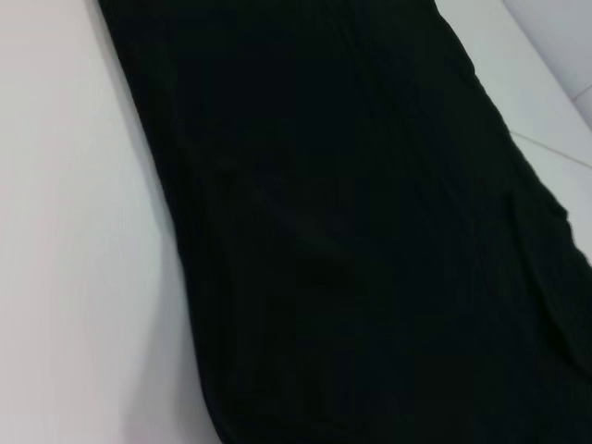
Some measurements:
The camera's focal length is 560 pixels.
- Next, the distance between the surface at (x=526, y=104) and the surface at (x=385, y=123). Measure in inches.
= 16
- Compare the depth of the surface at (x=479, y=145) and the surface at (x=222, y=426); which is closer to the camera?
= surface at (x=222, y=426)
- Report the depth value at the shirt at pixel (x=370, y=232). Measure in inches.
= 14
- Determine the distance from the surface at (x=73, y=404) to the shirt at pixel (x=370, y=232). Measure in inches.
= 8
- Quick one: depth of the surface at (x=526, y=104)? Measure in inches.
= 31
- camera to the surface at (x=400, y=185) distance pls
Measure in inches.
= 16
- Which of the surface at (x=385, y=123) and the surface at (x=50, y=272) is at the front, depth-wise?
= surface at (x=50, y=272)
